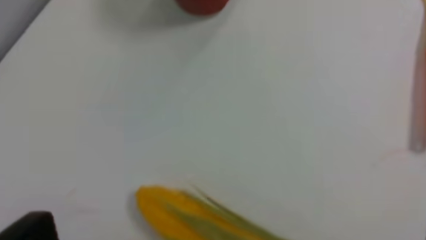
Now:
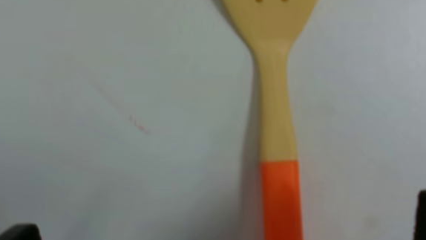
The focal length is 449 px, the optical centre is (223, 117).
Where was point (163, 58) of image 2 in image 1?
[373, 30]
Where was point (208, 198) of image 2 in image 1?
[396, 91]
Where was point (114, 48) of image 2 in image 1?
[351, 27]
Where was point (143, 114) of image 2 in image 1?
[364, 54]
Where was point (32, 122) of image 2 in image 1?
[315, 58]
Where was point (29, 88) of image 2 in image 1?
[314, 44]
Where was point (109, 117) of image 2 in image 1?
[348, 55]
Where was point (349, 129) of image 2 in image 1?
out of view
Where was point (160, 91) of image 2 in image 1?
[372, 44]
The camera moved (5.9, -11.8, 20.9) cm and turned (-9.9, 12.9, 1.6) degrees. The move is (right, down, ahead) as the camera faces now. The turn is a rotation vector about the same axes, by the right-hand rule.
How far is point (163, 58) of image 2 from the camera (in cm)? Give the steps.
Same point in image 1: (373, 30)
Lens distortion: small
Without the rotation = (373, 30) rotated by (9.9, -12.9, -1.6) degrees = (268, -51)
Shift in y = -51 - 58 = -109 px
Pixels from centre = -51 - 117 = -168 px
Depth = (focal length * move down - pixels from centre * move ahead) / shift = (449 * (-11.8) - (-168) * 20.9) / (-109) = (-5298.2 - (-3511.2)) / (-109) = -1787 / (-109) = 16.4 cm
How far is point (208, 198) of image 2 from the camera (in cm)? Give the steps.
Same point in image 1: (396, 91)
Lens distortion: small
Without the rotation = (396, 91) rotated by (9.9, -12.9, -1.6) degrees = (288, 12)
Shift in y = 12 - 198 = -186 px
Pixels from centre = 12 - 117 = -105 px
Depth = (focal length * move down - pixels from centre * move ahead) / shift = (449 * (-11.8) - (-105) * 20.9) / (-186) = (-5298.2 - (-2194.5)) / (-186) = -3103.7 / (-186) = 16.7 cm
